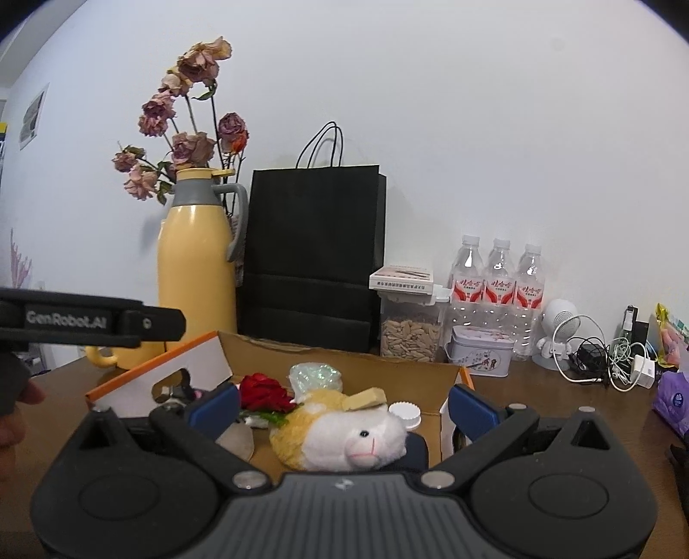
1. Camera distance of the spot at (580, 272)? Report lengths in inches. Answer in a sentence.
From the lens, the spot at (580, 272) is about 20.8 in away.
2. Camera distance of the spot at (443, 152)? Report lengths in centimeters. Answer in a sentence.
The spot at (443, 152) is at a depth of 55.5 cm.
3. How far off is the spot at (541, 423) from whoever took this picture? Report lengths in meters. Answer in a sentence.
The range from the camera to the spot at (541, 423) is 0.080 m.
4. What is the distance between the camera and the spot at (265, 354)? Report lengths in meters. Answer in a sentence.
The distance between the lens and the spot at (265, 354) is 0.409 m.
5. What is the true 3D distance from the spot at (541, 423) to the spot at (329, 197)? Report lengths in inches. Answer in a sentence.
The spot at (329, 197) lies at a distance from the spot at (541, 423) of about 20.0 in.
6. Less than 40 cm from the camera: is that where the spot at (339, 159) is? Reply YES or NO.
NO
